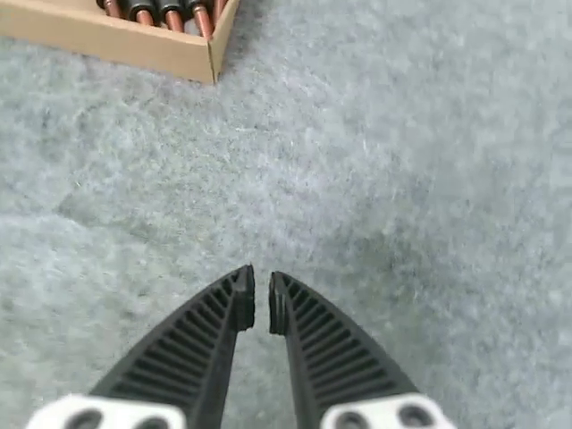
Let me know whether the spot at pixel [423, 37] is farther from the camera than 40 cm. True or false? False.
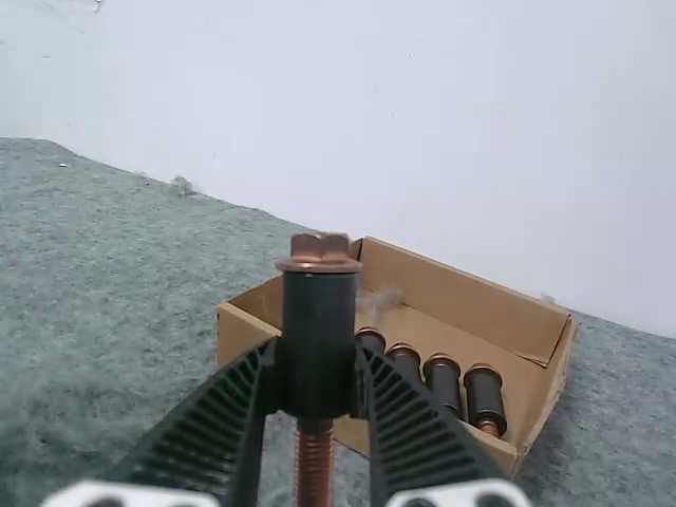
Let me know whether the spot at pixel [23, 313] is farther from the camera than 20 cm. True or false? True.
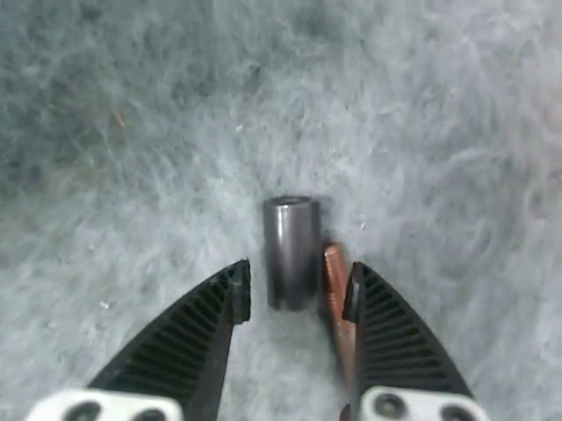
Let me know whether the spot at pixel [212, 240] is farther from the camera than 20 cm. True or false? False.
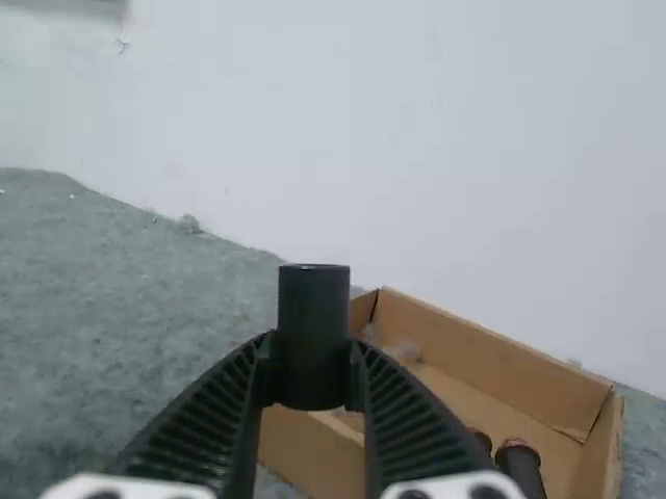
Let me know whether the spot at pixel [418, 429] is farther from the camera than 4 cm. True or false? True.
